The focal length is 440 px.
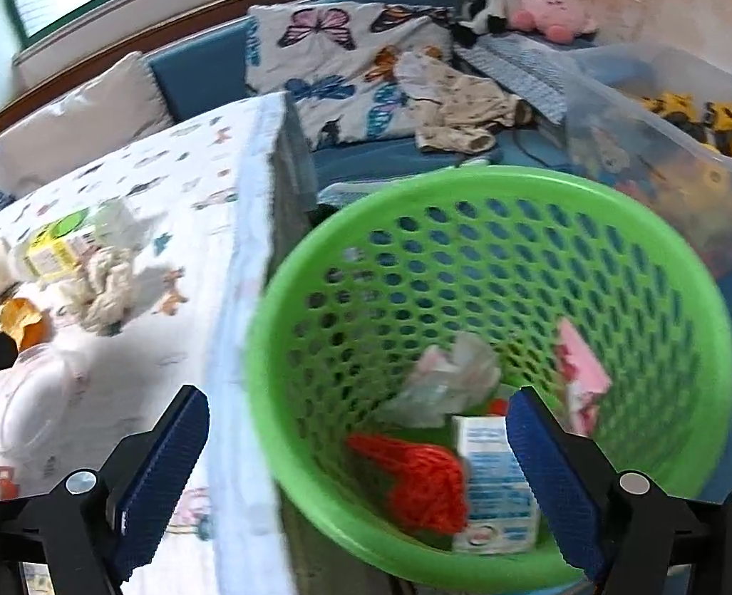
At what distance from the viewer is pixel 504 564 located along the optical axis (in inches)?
5.37

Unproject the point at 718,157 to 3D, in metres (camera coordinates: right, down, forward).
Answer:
(0.404, -0.152, 0.361)

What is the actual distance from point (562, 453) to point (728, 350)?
0.167 m

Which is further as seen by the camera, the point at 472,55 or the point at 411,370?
the point at 472,55

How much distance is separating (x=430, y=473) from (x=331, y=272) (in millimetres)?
150

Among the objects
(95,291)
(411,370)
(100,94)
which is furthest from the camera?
(100,94)

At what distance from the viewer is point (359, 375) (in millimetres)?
342

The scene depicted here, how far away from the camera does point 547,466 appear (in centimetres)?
8.6

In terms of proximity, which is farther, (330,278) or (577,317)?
(577,317)

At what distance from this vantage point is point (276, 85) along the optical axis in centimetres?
109.0

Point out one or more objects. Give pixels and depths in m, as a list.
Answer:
- green basket (668, 271): 0.225 m
- milk carton (486, 477): 0.289 m

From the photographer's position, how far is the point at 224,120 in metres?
0.541

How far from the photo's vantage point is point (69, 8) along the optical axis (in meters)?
1.433

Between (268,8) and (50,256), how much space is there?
1052 millimetres

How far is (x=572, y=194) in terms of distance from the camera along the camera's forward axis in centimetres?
27.8

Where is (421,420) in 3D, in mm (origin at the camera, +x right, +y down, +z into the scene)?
(46, 103, 354)

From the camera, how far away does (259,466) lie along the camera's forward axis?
18.9cm

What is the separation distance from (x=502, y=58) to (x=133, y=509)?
3.860 feet
